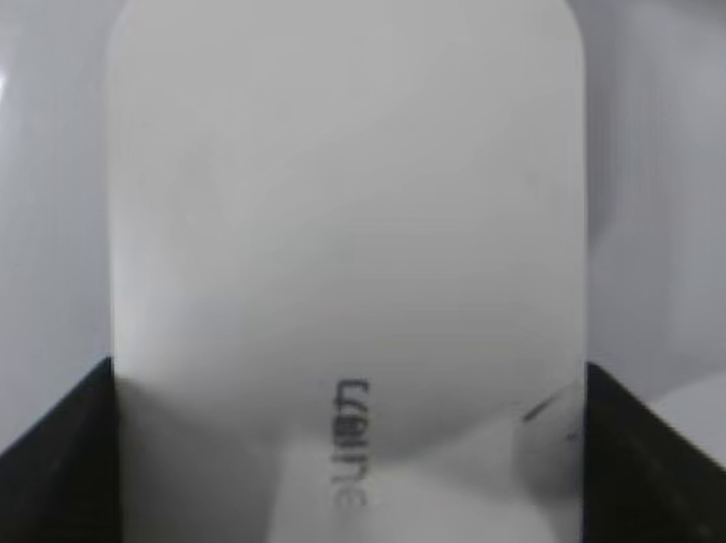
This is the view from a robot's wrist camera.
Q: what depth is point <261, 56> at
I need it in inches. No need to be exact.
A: About 4 inches from the camera.
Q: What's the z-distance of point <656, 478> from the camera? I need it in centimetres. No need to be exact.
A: The depth is 8 centimetres.
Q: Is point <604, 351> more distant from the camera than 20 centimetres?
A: no
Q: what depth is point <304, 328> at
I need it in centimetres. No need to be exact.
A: The camera is 10 centimetres from point <304, 328>.
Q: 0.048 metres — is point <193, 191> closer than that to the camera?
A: no
